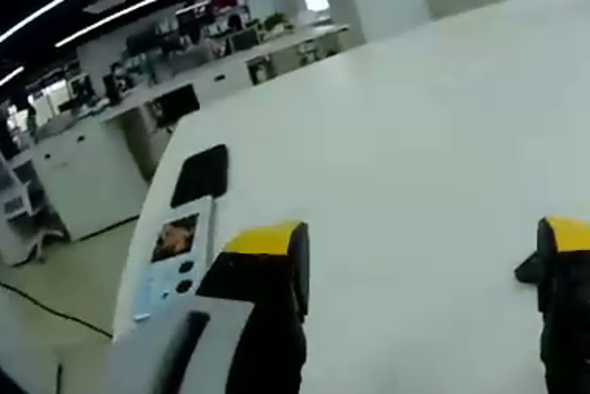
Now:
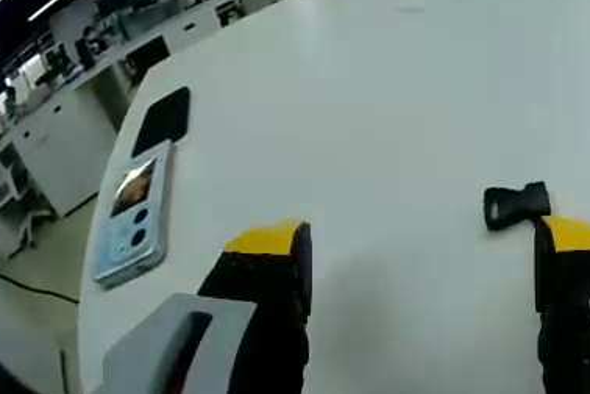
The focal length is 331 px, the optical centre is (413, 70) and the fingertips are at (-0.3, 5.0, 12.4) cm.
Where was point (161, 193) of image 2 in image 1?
[205, 247]
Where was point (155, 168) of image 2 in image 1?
[197, 222]
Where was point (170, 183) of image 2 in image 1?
[213, 238]
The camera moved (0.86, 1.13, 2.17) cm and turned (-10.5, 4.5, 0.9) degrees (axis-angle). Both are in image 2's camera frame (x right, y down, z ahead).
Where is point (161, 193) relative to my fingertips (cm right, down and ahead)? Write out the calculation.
Match in image 1: (205, 247)
Lens distortion: too large to triangulate
Estimated depth ≈ 17.2 cm
Right of the camera ≈ -17.9 cm
Down from the camera ≈ 8.7 cm
Offset = (right, down, depth) - fingertips = (-17.9, 8.7, 17.2) - (-0.3, 5.0, 12.4) = (-17.6, 3.7, 4.8) cm
Is that point where the fingertips would close? no
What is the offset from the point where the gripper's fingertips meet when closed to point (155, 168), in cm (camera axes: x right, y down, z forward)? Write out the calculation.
Match in image 1: (197, 222)
Lens distortion: too large to triangulate
Estimated depth ≈ 20.3 cm
Right of the camera ≈ -21.4 cm
Down from the camera ≈ 8.0 cm
Offset = (right, down, depth) - fingertips = (-21.4, 8.0, 20.3) - (-0.3, 5.0, 12.4) = (-21.1, 3.0, 7.9) cm
Is that point where the fingertips would close? no
